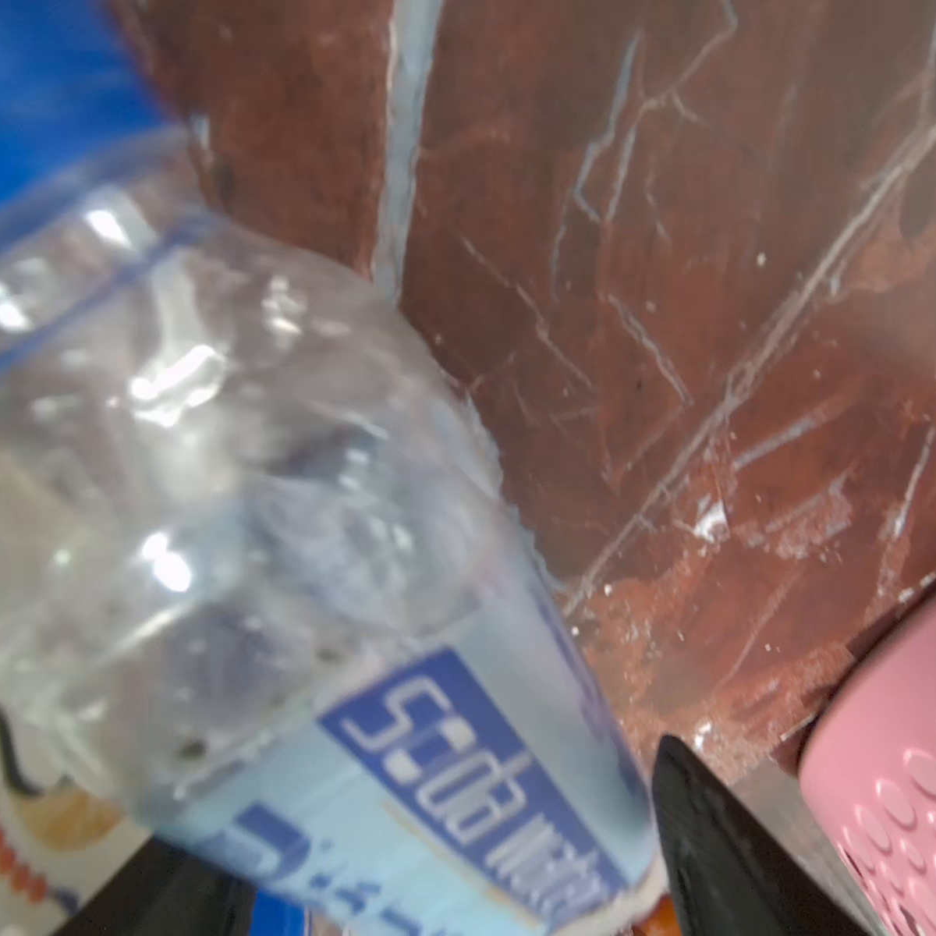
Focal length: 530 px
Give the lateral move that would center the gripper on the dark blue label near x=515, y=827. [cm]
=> right by 1 centimeter
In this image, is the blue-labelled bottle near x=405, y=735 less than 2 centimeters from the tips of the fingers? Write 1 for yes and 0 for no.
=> 0
